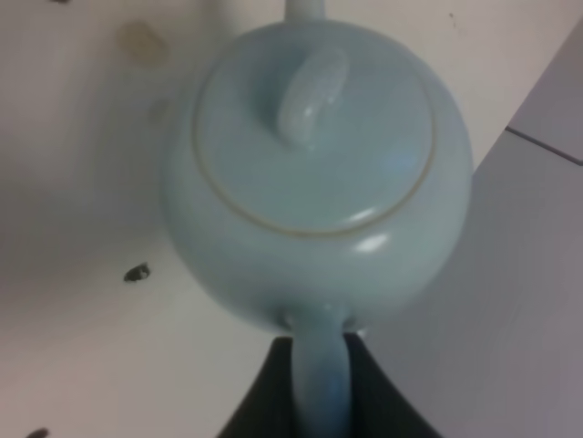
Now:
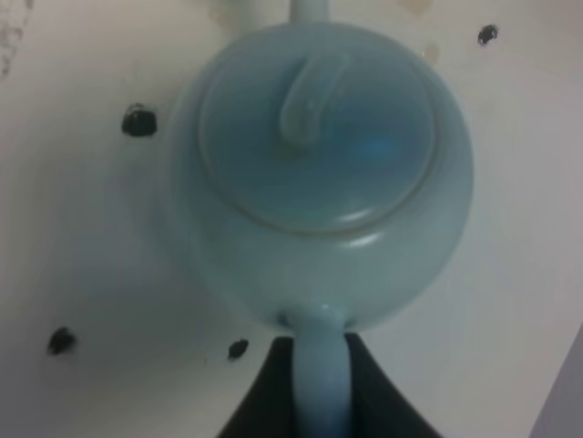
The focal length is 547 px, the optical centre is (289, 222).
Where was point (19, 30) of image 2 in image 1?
out of view
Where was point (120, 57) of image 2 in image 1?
out of view
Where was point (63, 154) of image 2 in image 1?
out of view
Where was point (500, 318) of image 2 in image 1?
[236, 380]
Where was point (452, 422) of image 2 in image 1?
out of view
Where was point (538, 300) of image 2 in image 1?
hidden
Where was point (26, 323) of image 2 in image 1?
out of view
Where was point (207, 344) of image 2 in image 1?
out of view
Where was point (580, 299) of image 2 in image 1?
hidden
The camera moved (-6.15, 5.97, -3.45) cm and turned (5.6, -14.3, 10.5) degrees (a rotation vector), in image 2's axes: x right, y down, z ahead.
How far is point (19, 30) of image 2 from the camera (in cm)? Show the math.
Match in image 1: out of view, so can't triangulate
Depth ≈ 16.3 cm
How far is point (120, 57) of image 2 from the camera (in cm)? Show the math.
Match in image 1: out of view, so can't triangulate
Depth ≈ 17.9 cm
